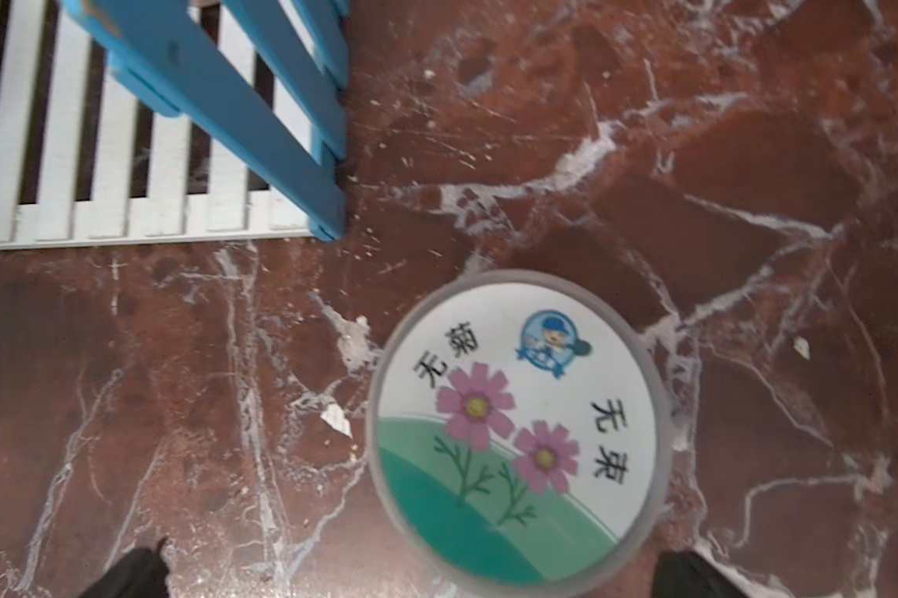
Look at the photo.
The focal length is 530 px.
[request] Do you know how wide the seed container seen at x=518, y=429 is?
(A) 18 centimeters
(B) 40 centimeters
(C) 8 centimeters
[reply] C
